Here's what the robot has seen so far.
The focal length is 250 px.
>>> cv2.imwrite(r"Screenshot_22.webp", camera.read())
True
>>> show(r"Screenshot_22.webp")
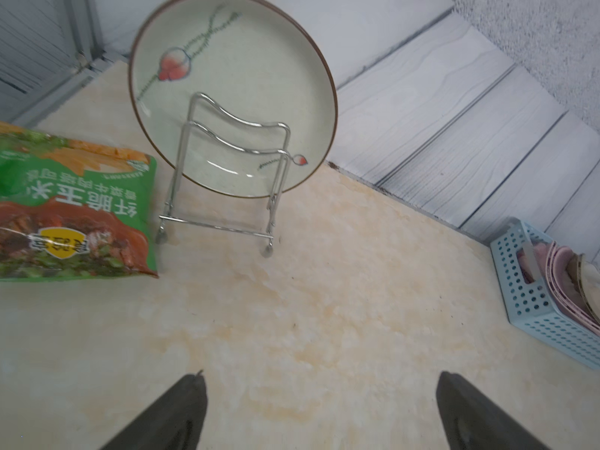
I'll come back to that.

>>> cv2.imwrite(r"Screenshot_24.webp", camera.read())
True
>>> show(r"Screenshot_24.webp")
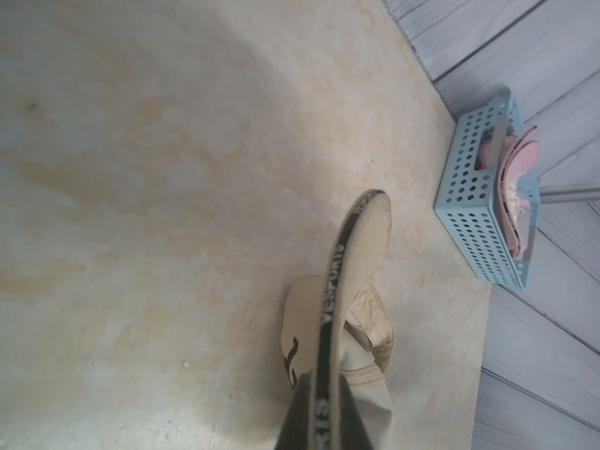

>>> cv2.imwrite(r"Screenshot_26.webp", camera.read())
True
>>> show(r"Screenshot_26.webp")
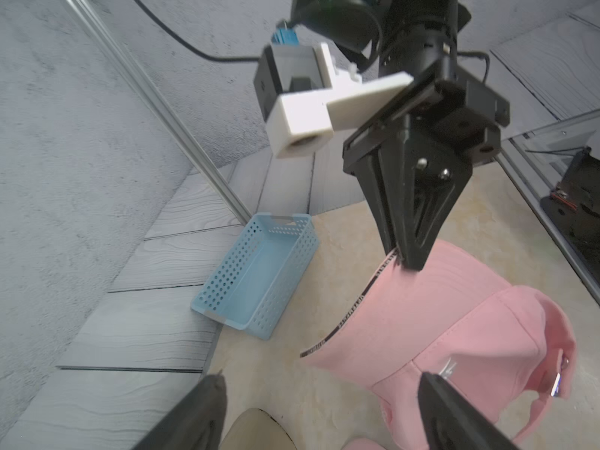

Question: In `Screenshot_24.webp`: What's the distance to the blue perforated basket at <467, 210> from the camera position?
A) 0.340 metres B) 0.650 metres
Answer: A

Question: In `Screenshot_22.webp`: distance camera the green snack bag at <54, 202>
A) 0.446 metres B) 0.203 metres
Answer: B

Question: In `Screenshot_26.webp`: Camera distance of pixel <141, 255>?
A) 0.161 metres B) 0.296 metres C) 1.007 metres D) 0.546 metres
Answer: D

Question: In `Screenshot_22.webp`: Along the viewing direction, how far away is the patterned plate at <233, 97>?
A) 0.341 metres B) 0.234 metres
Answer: B

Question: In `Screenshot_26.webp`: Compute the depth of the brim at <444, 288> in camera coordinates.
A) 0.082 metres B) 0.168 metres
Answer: B

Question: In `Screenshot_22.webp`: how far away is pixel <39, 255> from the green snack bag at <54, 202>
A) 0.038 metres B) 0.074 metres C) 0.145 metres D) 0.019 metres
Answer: A

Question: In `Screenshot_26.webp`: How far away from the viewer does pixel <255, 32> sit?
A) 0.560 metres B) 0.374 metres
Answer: A

